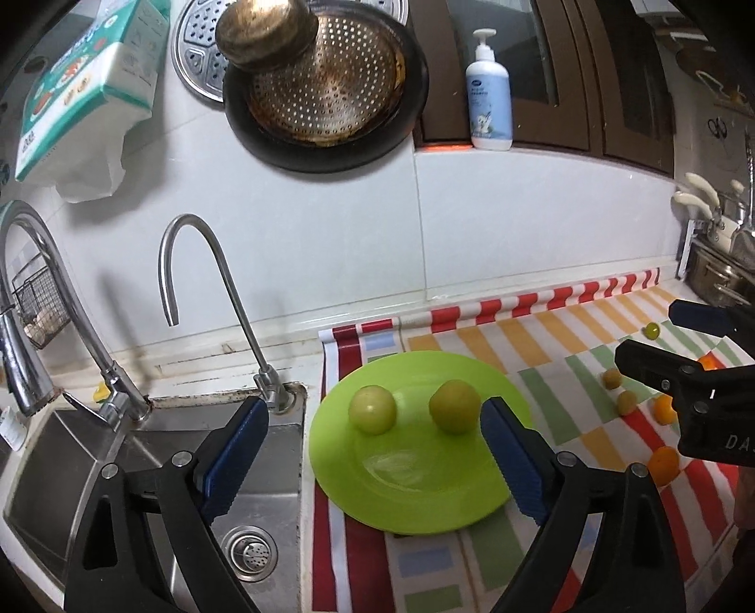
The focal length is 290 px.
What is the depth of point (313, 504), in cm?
22.3
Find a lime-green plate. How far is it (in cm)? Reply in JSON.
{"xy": [415, 477], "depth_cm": 23.2}
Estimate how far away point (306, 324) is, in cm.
40.4
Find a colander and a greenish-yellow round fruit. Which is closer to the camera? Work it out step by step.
Colander: pixel (331, 111), depth ≈ 23.3 cm
Greenish-yellow round fruit: pixel (373, 405), depth ≈ 26.6 cm
Compare the depths: 23.3 < 26.6
Closer to the camera: colander
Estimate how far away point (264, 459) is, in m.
0.290
